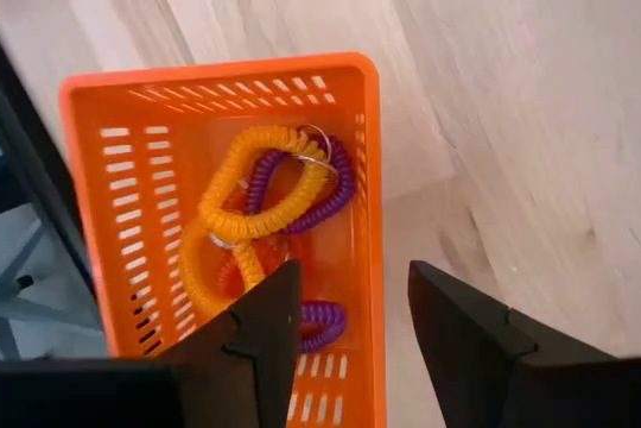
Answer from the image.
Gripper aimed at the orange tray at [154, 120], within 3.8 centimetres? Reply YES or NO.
NO.
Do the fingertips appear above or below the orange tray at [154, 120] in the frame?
Below.
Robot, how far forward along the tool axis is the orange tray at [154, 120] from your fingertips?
Approx. 0.083 metres.
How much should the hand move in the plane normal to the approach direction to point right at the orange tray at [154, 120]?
Left 0.088 metres; up 0.033 metres.
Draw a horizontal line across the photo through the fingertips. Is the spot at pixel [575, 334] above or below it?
Below.
